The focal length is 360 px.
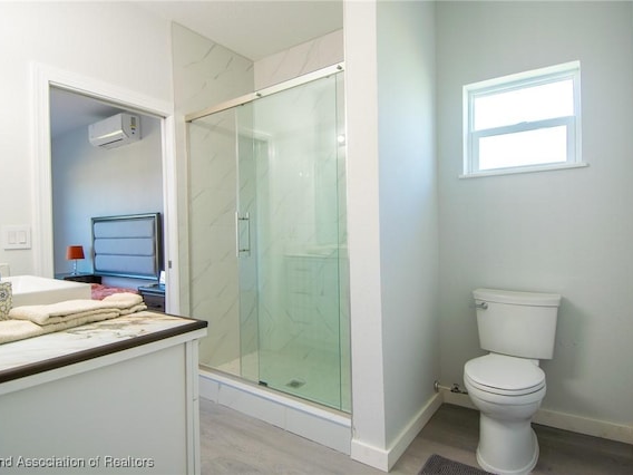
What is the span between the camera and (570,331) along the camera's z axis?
2029mm

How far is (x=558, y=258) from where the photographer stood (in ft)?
6.71

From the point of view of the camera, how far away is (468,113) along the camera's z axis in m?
2.37

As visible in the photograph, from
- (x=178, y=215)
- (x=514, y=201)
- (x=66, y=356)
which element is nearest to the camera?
(x=66, y=356)

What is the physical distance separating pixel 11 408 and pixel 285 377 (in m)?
1.75

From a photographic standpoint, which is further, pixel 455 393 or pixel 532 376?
pixel 455 393

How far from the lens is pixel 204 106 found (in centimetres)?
282

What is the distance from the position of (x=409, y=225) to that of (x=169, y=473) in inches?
59.7

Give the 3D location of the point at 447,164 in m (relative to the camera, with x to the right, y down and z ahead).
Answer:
(0.85, -0.47, 2.36)

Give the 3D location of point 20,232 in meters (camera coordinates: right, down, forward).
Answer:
(-1.57, -0.03, 1.86)

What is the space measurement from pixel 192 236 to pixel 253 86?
1.52 m

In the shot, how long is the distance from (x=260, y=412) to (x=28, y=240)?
1.62 m

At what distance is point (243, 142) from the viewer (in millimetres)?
2744

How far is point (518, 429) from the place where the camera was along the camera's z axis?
1683 mm

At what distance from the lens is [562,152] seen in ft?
6.90

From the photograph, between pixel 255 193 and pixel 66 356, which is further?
pixel 255 193

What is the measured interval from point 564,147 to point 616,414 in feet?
4.80

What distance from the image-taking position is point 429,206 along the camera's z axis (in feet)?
7.40

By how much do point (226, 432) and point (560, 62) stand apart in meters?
2.78

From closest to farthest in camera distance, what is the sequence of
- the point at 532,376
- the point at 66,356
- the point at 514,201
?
the point at 66,356, the point at 532,376, the point at 514,201

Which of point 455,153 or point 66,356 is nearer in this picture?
point 66,356

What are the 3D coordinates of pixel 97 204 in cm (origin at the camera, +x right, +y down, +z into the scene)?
(-286, -43, 462)

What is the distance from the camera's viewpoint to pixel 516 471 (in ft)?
5.45
